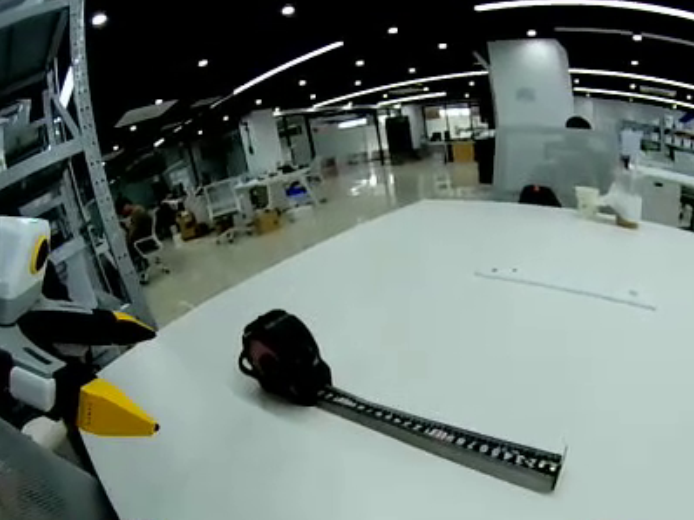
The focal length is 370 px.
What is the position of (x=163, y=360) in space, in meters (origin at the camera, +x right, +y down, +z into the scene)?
(-0.285, 0.138, 0.502)

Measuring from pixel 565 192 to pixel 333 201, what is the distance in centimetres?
412.4

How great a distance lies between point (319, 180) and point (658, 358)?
5.268m

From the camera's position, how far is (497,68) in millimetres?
4936

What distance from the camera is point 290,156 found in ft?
18.454

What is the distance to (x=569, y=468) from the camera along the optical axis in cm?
20.4

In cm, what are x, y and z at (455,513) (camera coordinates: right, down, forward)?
(7.2, 16.6, 19.5)

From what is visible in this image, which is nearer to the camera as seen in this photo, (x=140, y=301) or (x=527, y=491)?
(x=527, y=491)

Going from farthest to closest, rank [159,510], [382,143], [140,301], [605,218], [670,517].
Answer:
[382,143], [140,301], [605,218], [159,510], [670,517]

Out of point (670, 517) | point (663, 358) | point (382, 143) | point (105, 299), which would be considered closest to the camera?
point (670, 517)

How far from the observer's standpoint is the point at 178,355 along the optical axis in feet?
1.663

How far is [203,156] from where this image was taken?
18.544 feet

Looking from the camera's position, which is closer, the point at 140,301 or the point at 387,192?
the point at 140,301

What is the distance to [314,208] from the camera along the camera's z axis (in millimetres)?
4980

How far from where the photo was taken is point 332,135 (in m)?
5.531

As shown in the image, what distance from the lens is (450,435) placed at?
0.257 m

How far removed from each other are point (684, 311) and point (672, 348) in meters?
0.121

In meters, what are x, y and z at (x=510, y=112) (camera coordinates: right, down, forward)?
(2.421, -2.444, 5.084)

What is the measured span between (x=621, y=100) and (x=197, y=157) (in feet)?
23.084

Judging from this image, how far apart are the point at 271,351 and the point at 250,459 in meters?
0.106

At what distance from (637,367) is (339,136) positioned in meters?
5.645

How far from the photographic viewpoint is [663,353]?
0.293 m

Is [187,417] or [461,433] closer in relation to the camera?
[461,433]
